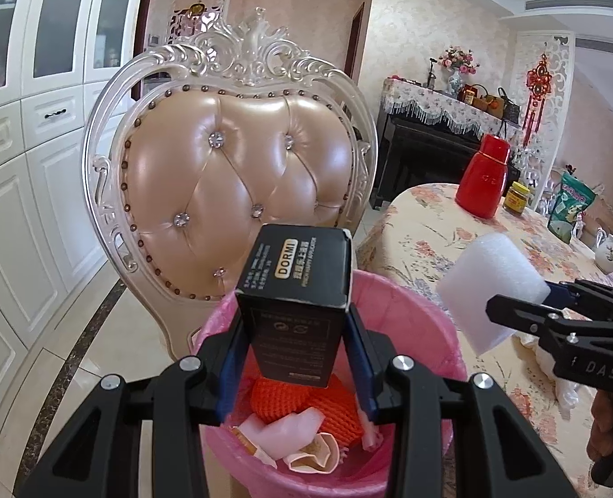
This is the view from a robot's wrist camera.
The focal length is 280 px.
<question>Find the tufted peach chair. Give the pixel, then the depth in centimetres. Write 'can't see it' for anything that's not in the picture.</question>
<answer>232,165, 38.6 centimetres</answer>
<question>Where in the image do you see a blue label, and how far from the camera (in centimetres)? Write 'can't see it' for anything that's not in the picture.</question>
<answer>can't see it</answer>
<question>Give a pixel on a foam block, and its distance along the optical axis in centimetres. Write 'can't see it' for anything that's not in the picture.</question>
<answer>491,286, 15.2 centimetres</answer>
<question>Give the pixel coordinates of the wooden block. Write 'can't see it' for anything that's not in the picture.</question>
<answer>can't see it</answer>
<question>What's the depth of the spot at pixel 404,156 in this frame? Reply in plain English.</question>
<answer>The camera is 223.7 centimetres from the spot at pixel 404,156.</answer>
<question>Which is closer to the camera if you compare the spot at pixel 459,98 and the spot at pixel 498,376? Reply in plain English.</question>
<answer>Should be the spot at pixel 498,376.</answer>
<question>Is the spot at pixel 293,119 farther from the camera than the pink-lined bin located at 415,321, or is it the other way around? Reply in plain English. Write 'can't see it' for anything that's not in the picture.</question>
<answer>The more distant is the spot at pixel 293,119.</answer>
